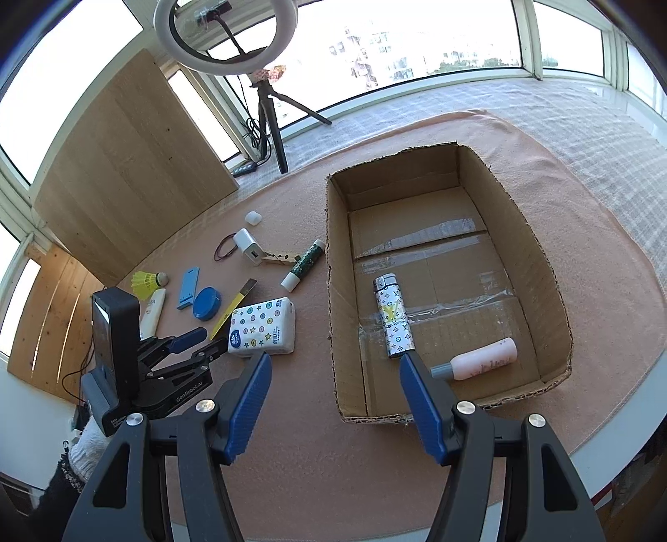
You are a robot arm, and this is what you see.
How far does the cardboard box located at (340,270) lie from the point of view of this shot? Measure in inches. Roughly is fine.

Roughly 9 inches from the viewpoint.

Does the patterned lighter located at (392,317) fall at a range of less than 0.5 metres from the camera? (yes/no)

yes

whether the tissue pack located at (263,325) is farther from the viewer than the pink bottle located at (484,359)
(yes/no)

yes

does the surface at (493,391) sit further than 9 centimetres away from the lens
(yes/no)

yes

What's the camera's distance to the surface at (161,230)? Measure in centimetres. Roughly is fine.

About 51 centimetres from the camera.

